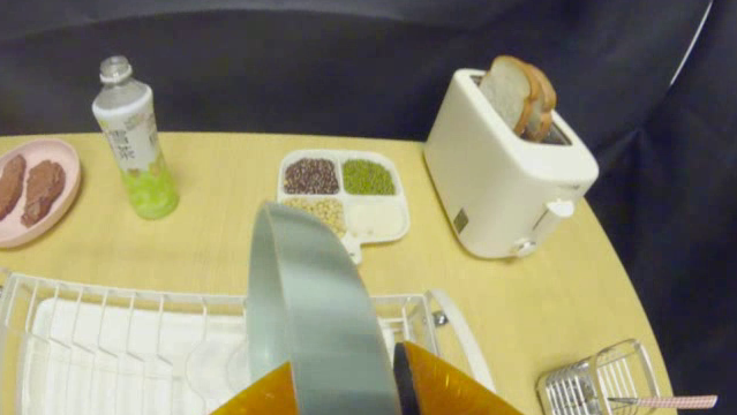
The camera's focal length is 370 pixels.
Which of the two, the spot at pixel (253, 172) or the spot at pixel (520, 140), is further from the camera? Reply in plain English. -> My answer is the spot at pixel (253, 172).
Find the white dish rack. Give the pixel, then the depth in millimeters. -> (81, 357), 257 mm
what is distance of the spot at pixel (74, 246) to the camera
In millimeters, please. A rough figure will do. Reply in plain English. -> I'd estimate 356 mm.
